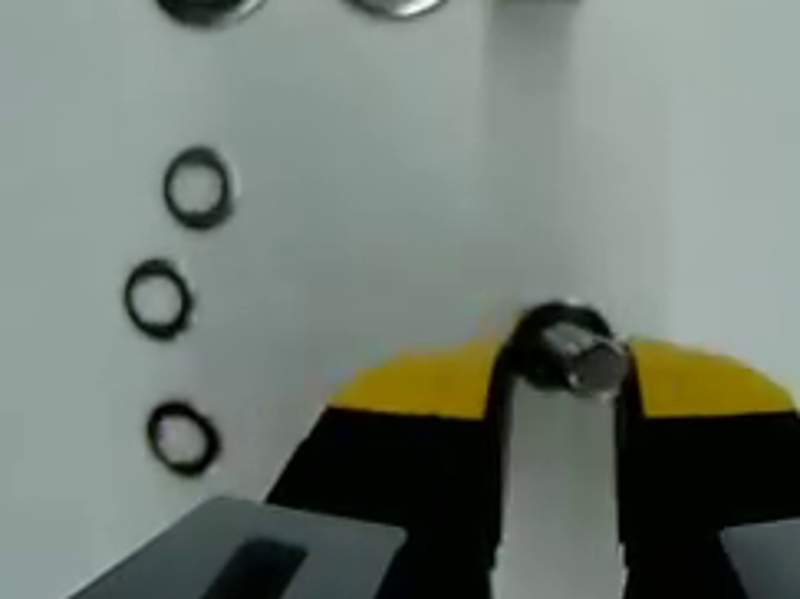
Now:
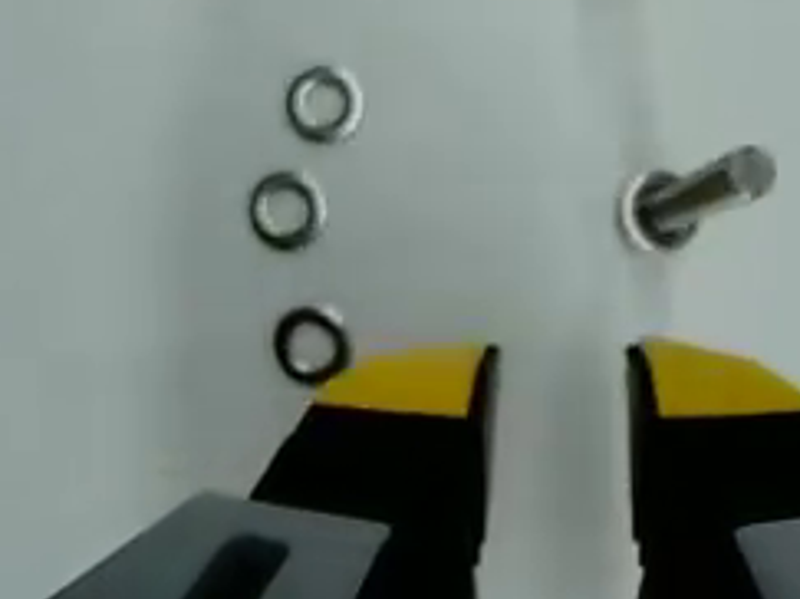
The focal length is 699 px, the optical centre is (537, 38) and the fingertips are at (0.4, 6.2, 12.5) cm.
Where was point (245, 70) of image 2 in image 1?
[128, 143]
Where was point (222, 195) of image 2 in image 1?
[103, 274]
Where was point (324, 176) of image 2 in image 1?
[200, 264]
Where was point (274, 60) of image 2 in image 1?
[155, 135]
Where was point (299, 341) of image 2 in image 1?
[169, 429]
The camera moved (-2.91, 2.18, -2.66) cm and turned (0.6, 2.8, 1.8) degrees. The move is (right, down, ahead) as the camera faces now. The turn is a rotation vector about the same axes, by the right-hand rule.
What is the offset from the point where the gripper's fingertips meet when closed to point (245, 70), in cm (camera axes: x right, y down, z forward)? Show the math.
In image 1: (128, 143)
Lens distortion: too large to triangulate
Estimated depth ≈ 16.6 cm
Right of the camera ≈ -7.4 cm
Down from the camera ≈ 0.8 cm
From the fingertips = (right, down, depth) − fingertips = (-7.4, 0.8, 16.6) − (0.4, 6.2, 12.5) = (-7.8, -5.4, 4.1) cm
Would closing now pinch that exact spot? no
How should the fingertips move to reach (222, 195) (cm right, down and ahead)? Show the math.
In image 1: (103, 274)
Lens distortion: too large to triangulate
Estimated depth ≈ 15.4 cm
Right of the camera ≈ -7.6 cm
Down from the camera ≈ 3.8 cm
From the fingertips = (right, down, depth) − fingertips = (-7.6, 3.8, 15.4) − (0.4, 6.2, 12.5) = (-8.0, -2.4, 2.9) cm
Would closing now pinch that exact spot? no
